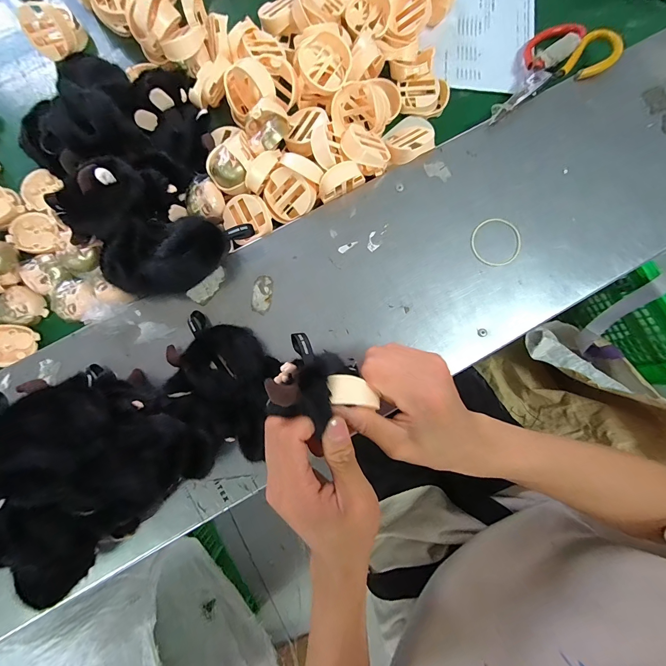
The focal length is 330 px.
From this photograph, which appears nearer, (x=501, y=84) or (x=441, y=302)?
(x=441, y=302)

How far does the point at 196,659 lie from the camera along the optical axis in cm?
54.7

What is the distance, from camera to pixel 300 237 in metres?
0.38

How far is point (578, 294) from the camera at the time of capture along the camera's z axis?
0.36m

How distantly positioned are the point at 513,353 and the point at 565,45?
0.53 m

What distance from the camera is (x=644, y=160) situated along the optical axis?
0.39m

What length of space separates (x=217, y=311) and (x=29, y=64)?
0.44m

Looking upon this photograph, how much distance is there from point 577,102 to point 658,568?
1.612 ft

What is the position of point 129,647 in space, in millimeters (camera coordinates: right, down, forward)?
(-276, 427, 463)

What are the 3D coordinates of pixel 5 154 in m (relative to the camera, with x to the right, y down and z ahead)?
(-0.425, -0.233, 0.428)

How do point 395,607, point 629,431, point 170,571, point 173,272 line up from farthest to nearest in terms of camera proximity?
point 170,571
point 629,431
point 395,607
point 173,272

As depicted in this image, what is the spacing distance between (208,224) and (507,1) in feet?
1.71

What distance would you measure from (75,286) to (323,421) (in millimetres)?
344

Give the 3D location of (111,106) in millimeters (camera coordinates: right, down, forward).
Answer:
(-239, -245, 354)

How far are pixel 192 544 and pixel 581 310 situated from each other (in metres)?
0.95

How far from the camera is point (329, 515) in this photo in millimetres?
226

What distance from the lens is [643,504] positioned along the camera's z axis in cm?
29.9

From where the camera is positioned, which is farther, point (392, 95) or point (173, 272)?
point (392, 95)

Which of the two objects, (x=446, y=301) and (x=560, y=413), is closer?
(x=446, y=301)

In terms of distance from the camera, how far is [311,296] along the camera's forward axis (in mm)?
366

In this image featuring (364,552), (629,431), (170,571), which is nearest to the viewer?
(364,552)

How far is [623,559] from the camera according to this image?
310 millimetres

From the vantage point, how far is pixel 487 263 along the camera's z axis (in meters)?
0.37
